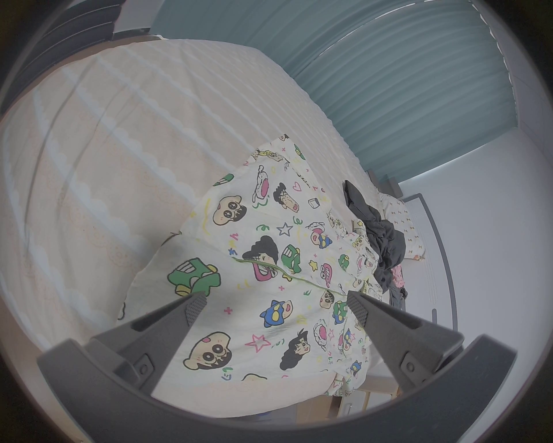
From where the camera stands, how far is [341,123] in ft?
3.967

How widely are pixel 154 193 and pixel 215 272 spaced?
105mm

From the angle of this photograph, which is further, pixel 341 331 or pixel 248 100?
pixel 248 100

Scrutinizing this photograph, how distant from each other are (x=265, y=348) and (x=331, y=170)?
55.2 centimetres

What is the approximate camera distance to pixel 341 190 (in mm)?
525

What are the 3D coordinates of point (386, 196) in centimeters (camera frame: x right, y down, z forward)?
(108.8, -24.6, 125.0)

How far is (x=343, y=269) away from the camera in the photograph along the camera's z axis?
1.051ft

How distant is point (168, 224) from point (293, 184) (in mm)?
230

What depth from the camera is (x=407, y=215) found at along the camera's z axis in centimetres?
119.4

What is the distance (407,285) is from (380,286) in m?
0.947

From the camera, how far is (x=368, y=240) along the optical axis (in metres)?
0.546

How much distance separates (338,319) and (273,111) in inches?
22.05

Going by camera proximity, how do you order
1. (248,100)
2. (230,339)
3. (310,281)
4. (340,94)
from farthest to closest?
(340,94) → (248,100) → (310,281) → (230,339)

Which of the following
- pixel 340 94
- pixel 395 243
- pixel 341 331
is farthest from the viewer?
pixel 340 94

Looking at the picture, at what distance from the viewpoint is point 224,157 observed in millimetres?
210

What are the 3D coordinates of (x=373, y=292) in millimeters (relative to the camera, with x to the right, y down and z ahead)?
(311, 226, 397)

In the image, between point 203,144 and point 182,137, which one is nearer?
point 182,137

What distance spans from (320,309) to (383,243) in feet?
1.501

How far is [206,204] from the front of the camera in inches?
6.16

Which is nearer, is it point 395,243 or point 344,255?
point 344,255

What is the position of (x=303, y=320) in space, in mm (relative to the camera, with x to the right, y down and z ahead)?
(41, 146, 195)

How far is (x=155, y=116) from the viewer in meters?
0.147

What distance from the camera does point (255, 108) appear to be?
1.059 feet
